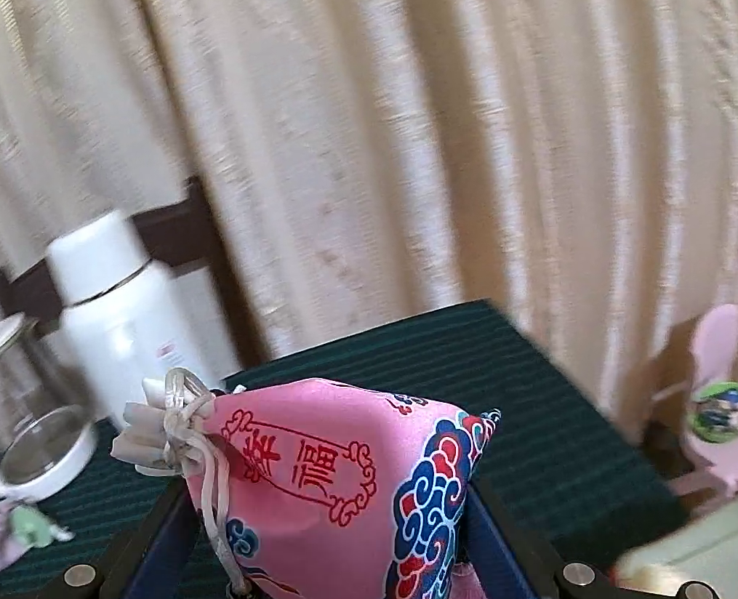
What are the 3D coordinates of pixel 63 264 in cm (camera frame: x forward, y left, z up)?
(33.2, 26.8, 4.1)

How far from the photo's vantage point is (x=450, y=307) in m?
0.543

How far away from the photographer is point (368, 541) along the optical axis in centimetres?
8.4

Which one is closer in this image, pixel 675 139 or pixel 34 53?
pixel 34 53

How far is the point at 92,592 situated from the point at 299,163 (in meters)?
0.613

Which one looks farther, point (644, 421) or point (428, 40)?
point (644, 421)

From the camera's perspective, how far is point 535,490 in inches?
11.66

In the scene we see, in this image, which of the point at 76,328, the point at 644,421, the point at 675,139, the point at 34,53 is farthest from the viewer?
the point at 644,421

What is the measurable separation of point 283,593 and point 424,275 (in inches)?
22.30

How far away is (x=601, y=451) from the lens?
31.2cm

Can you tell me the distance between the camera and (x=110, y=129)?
1.711ft

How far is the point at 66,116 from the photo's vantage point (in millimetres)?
493

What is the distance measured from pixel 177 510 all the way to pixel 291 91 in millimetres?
591

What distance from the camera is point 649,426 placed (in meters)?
1.010

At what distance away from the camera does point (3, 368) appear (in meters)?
0.416

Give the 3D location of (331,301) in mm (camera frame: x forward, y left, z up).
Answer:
(721, 59, -3)

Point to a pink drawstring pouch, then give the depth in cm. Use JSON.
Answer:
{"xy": [329, 507], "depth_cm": 8.7}

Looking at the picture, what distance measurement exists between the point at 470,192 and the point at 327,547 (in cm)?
61.0
